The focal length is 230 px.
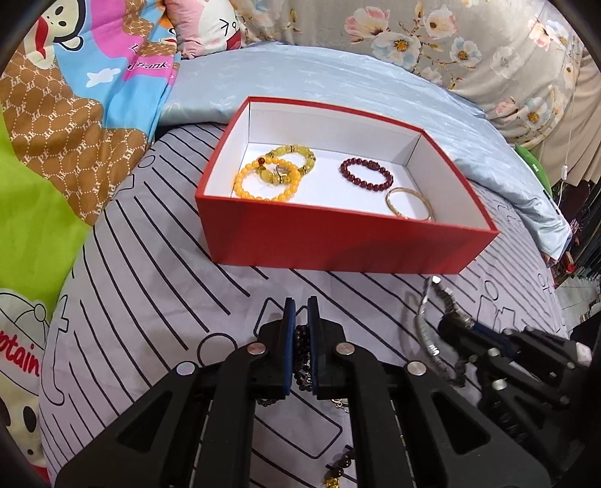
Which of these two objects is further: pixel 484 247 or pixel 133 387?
pixel 484 247

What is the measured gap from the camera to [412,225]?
0.425 feet

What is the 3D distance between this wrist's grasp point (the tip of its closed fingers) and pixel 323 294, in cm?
3.5

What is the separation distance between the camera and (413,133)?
25.4 centimetres

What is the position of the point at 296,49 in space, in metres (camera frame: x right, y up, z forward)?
(-0.015, 0.756, 0.664)

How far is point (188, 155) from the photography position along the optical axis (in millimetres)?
236

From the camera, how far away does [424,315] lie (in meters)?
0.161

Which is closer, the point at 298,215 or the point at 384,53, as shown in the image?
the point at 298,215

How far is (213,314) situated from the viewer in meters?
0.140

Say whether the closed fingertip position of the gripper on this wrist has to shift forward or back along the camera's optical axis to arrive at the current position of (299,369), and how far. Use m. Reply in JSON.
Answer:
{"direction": "back", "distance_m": 0.025}

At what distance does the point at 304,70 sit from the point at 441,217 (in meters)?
0.472

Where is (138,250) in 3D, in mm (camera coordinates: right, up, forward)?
(-131, -5, 154)

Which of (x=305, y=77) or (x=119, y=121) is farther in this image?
(x=305, y=77)

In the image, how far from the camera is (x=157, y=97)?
0.810 ft

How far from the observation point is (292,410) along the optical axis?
0.112 metres

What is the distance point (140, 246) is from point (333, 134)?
0.801ft

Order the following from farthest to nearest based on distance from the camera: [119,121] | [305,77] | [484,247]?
[305,77] → [119,121] → [484,247]

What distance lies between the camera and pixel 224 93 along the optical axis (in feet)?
0.930

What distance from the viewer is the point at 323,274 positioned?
0.562 ft

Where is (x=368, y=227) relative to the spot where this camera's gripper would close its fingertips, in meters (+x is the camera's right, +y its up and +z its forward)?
(0.040, 0.044, 0.001)

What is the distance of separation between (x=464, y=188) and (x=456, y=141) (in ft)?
0.901

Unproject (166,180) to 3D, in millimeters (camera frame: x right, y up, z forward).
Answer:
(-140, 67, 206)

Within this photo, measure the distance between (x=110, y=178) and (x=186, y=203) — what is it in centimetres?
14.4

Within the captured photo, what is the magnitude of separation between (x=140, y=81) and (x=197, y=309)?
38.7 cm

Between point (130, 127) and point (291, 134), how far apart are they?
226mm

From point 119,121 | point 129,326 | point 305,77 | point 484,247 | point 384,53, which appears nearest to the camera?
point 129,326

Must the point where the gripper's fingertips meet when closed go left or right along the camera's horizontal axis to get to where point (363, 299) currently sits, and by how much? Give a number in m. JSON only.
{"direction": "right", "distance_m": 0.047}
